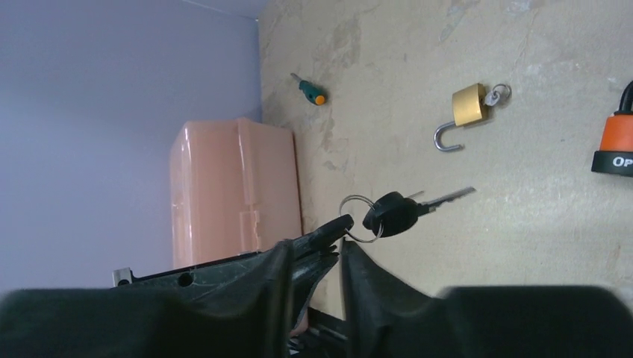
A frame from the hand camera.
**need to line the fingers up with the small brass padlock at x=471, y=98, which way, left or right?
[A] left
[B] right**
[B]

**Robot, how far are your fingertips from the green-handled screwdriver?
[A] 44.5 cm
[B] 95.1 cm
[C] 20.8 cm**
[A]

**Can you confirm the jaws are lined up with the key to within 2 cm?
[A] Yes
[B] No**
[B]

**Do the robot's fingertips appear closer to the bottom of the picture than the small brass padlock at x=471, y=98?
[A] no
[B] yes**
[B]

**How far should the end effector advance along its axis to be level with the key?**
0.8 cm

